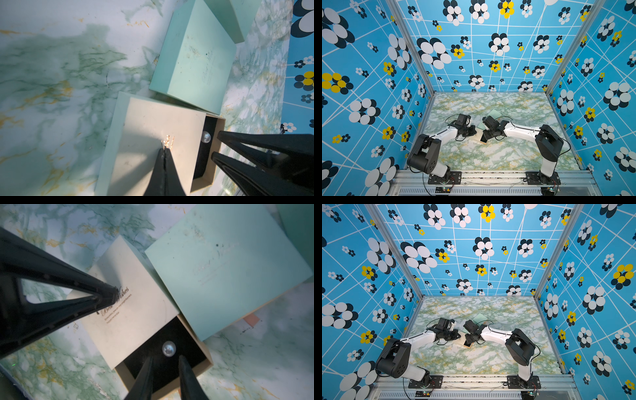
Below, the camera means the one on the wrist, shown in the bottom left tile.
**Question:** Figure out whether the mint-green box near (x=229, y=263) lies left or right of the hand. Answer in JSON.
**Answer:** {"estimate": "right"}

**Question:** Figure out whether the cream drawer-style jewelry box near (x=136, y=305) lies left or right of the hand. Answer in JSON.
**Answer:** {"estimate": "left"}

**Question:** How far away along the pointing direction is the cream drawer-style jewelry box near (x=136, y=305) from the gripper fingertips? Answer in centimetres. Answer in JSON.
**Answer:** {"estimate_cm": 3.1}

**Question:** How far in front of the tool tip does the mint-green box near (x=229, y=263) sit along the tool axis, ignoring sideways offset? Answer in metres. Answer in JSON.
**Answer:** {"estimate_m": 0.030}

